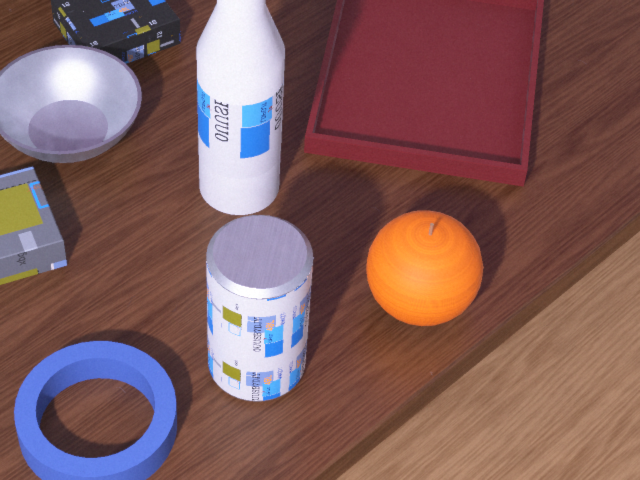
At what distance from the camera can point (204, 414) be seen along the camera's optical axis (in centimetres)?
95.8

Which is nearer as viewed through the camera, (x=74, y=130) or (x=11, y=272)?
(x=11, y=272)

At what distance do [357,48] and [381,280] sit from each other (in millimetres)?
279

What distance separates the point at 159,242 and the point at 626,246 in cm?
100.0

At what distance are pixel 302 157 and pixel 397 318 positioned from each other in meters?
0.18

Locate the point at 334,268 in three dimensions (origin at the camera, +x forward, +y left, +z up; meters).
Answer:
(1.041, -0.010, -0.021)

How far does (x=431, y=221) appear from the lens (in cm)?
97.9

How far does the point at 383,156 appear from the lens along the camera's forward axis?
43.32 inches

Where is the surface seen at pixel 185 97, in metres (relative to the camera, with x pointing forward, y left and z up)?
(1.142, 0.106, 0.112)

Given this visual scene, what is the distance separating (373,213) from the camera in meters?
1.08

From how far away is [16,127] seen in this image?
109.9 centimetres

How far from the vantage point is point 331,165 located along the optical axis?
3.623 ft

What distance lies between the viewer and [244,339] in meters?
0.91

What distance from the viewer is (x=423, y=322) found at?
0.98 meters

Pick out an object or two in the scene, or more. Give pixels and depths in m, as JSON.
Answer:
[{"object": "bowl", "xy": [67, 102], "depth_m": 1.127}]

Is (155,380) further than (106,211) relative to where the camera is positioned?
No

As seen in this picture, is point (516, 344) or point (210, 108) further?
point (516, 344)

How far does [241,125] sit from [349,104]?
169 millimetres
